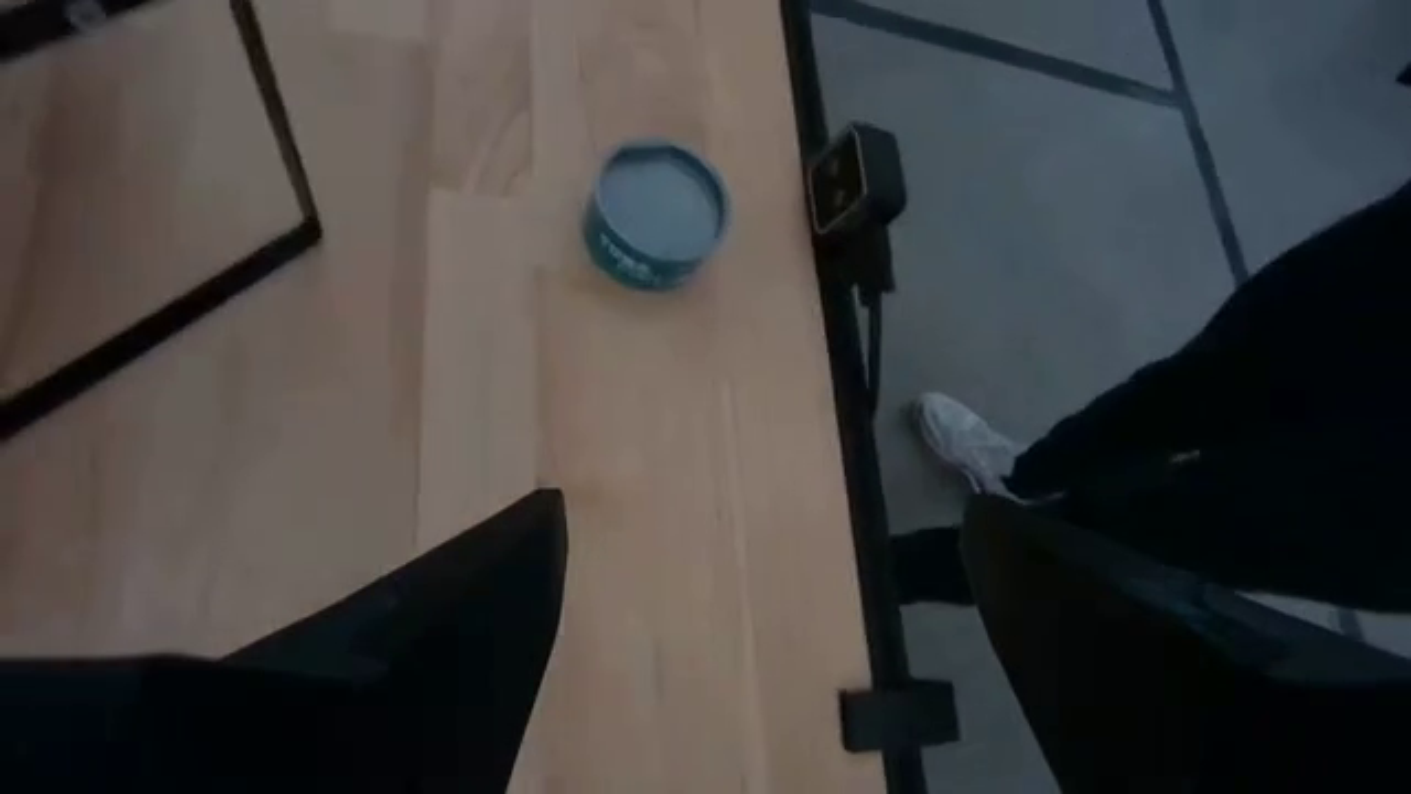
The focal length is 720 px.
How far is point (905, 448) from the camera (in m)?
1.418
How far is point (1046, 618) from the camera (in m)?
0.085
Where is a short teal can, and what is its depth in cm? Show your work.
Position in the image: (658, 208)
Opposite edges: (622, 283), (688, 151)
Size in the image = sqrt((688 - 622)^2 + (283 - 151)^2) = 148 px
Actual size ≈ 7.0 cm
Distance = focal length * actual size / size in the image = 720 * 7.0 / 148 = 34.1 cm
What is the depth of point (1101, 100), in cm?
202.3
